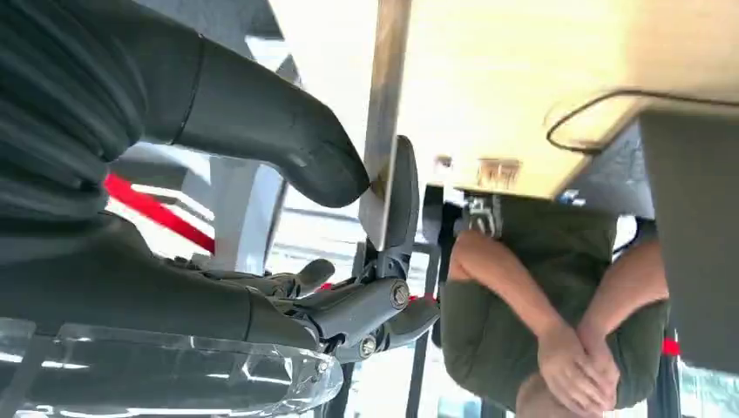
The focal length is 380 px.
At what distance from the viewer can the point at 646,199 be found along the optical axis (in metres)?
0.548

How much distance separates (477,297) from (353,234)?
2813 millimetres

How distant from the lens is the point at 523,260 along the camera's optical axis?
0.870 meters

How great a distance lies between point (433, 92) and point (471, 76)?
50mm

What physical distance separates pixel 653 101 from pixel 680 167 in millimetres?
75

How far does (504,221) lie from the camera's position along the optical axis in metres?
0.931

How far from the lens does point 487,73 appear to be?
0.380 metres

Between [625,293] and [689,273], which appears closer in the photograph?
[689,273]

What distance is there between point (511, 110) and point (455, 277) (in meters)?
0.519

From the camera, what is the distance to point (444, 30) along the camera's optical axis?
33.8 cm

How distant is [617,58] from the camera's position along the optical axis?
0.332 m

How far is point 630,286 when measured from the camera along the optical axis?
0.684 meters

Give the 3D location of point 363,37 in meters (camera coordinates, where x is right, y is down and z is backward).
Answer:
(-0.006, -0.169, -0.361)

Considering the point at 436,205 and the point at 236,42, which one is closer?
the point at 436,205

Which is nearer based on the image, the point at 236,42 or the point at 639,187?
the point at 639,187

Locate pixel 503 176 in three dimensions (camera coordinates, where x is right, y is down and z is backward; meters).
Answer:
(0.207, -0.055, -0.584)

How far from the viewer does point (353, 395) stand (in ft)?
11.626
